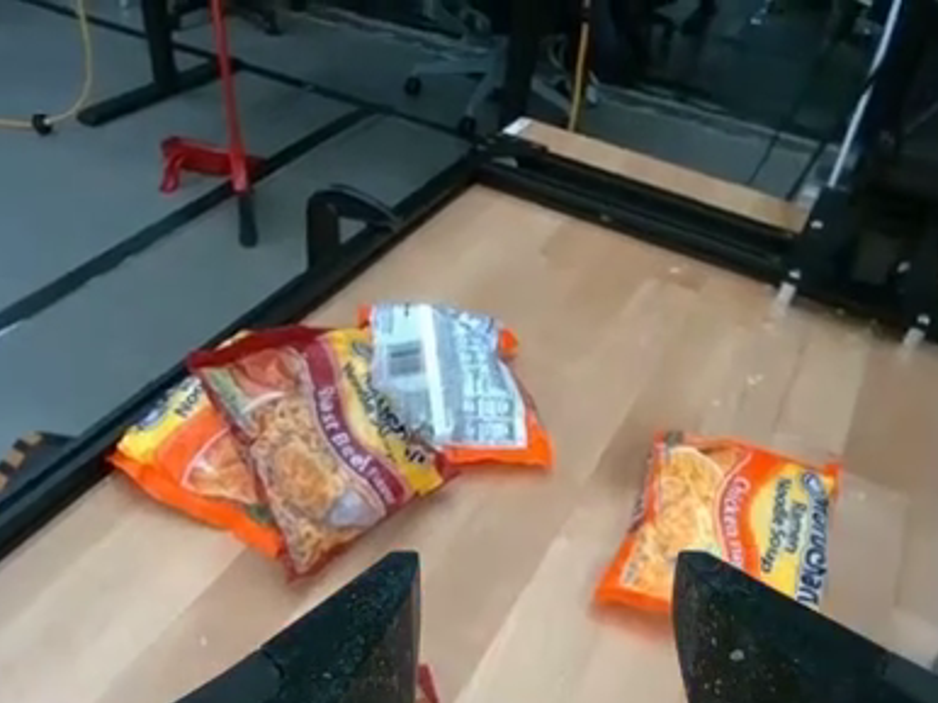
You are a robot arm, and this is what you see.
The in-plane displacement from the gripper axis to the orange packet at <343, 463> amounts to 7.9 centimetres to the left and 9.7 centimetres down.
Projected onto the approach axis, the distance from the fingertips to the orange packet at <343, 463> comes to 29.2 centimetres.
